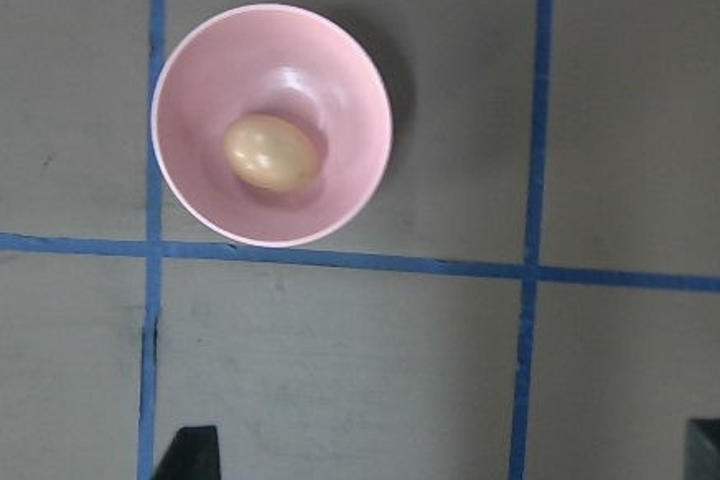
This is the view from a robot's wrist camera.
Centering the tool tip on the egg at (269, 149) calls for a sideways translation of 8.2 centimetres left.
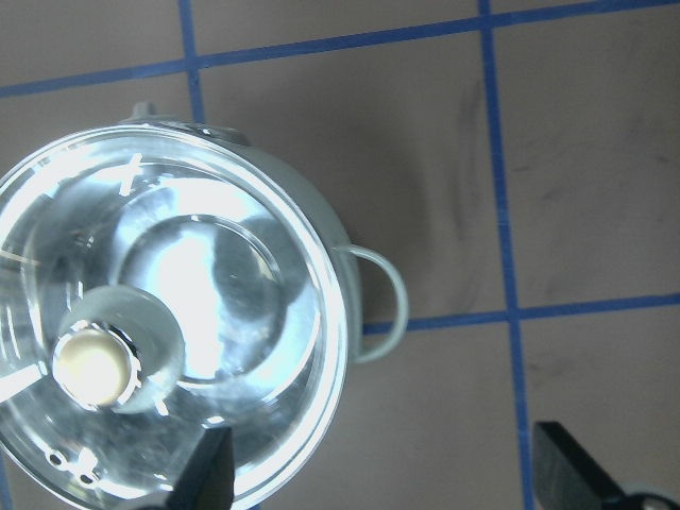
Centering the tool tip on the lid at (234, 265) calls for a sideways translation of 9.6 centimetres left.
